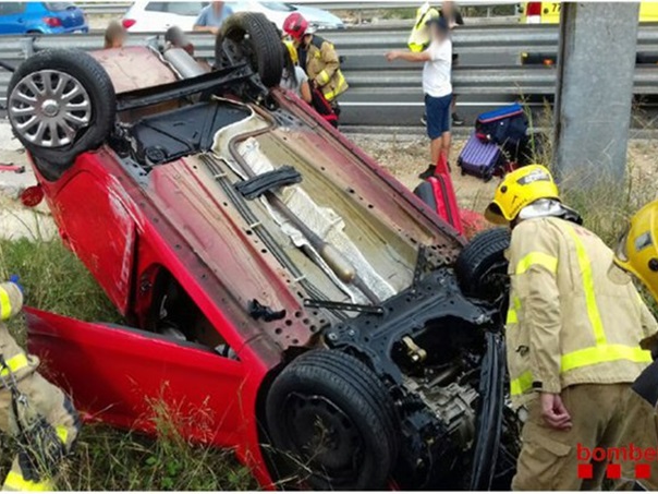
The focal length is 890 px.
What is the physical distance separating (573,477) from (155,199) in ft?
6.77

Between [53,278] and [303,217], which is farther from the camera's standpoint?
[53,278]

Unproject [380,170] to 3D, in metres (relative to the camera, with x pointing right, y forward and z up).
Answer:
(0.27, 4.58, 0.39)

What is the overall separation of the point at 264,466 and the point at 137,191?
1.33 metres

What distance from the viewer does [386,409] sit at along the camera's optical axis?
10.3 feet

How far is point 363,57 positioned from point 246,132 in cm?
459

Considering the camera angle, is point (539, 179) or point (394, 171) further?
point (394, 171)

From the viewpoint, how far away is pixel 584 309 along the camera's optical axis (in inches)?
123

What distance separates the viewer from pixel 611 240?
17.5ft

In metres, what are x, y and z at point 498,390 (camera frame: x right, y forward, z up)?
(0.63, 3.32, -0.53)

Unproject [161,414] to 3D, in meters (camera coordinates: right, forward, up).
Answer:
(-0.68, 3.60, -0.68)

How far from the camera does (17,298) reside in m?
3.55

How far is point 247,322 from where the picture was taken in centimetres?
353

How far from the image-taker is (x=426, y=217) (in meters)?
4.39

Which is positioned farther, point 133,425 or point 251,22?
point 251,22

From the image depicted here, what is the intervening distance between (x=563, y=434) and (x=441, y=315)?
2.47ft

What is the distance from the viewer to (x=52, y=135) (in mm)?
4077

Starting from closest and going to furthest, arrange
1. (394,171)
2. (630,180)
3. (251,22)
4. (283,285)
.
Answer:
(283,285) → (251,22) → (630,180) → (394,171)

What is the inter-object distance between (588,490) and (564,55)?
394cm

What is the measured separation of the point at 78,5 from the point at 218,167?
601 inches

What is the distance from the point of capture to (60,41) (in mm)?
9302

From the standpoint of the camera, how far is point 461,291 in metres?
3.94

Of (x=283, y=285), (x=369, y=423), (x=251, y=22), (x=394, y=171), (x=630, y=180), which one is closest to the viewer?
(x=369, y=423)
